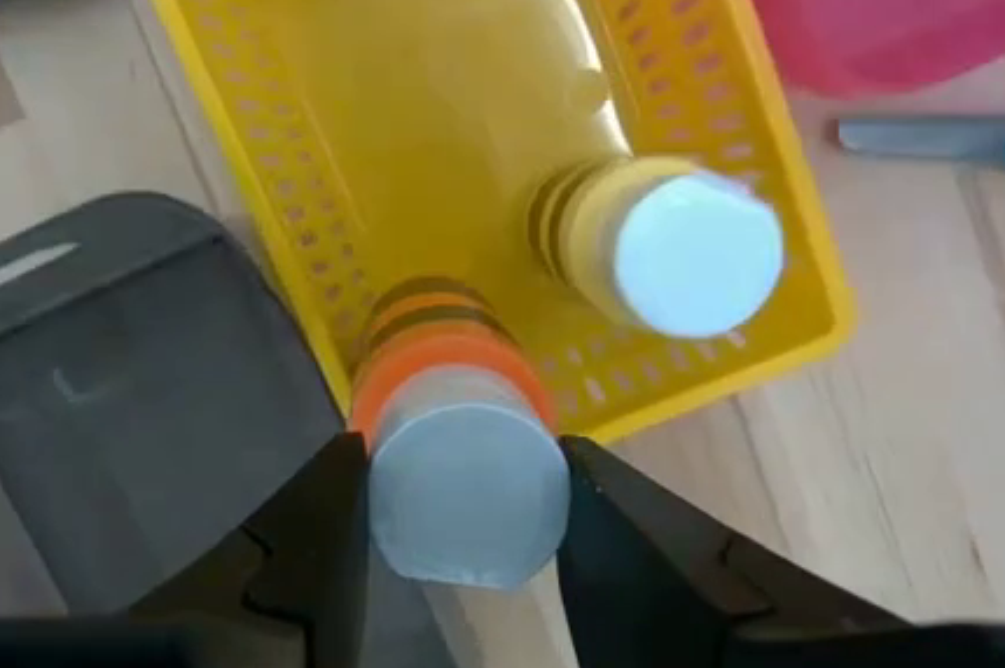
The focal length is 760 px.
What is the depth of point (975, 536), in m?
0.230
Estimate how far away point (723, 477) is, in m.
0.232
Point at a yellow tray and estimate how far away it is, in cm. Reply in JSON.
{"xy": [407, 75], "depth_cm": 21.6}
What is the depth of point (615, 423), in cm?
17.3
